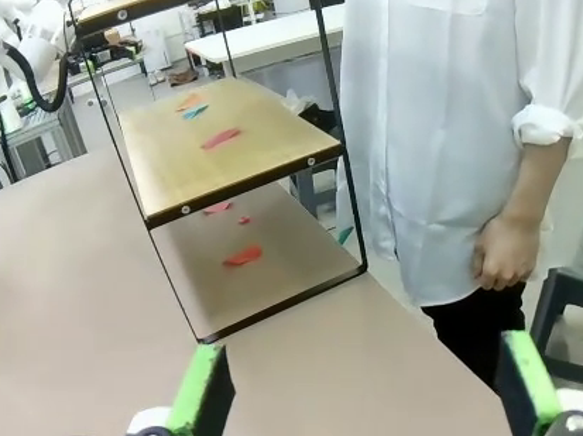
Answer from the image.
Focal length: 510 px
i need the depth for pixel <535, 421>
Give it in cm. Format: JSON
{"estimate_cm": 9.6}
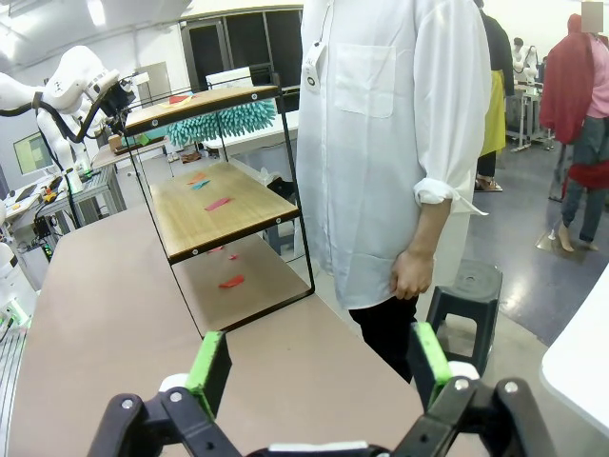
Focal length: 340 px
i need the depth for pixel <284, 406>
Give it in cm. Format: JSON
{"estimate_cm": 39.5}
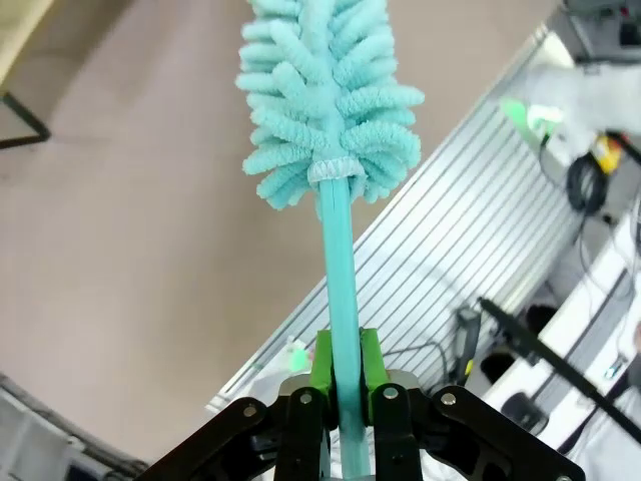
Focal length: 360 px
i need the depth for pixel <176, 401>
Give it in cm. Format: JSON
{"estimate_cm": 49.5}
